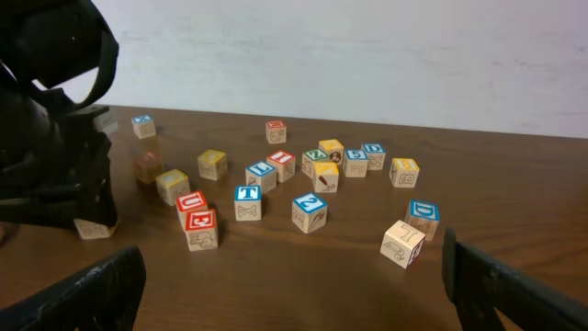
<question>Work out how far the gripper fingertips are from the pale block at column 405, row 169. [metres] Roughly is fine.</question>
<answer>The Euclidean distance from the gripper fingertips to the pale block at column 405, row 169 is 0.35 metres.</answer>
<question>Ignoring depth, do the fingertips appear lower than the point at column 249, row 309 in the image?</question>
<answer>No.</answer>
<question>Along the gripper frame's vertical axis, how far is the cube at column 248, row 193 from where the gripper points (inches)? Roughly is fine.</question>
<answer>The up/down offset of the cube at column 248, row 193 from the tool axis, in the gripper's frame, is 4 inches down.</answer>
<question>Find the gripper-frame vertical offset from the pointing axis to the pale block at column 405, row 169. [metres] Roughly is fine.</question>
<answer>The up/down move of the end effector in its own frame that lines it up with the pale block at column 405, row 169 is 0.10 metres down.</answer>
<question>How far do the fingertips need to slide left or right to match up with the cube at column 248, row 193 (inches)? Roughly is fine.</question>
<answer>For the fingers to line up with the cube at column 248, row 193, the hand should shift 2 inches left.</answer>
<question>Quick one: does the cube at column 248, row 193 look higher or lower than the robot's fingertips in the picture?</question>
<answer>The cube at column 248, row 193 is higher in the picture.</answer>
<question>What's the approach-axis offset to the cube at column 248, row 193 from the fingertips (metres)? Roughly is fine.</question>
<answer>The remaining forward travel before the fingers are even with the cube at column 248, row 193 is 0.23 metres.</answer>
